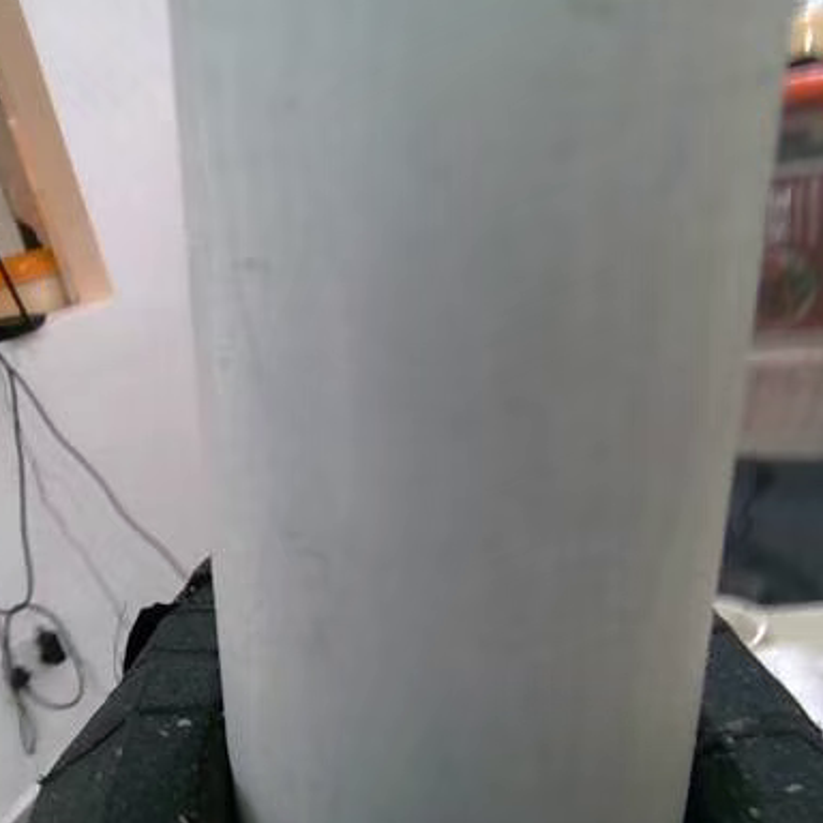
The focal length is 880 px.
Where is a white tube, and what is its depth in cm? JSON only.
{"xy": [476, 198], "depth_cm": 5.0}
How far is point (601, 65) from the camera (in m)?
0.049
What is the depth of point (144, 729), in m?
0.069
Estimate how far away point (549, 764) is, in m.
0.056
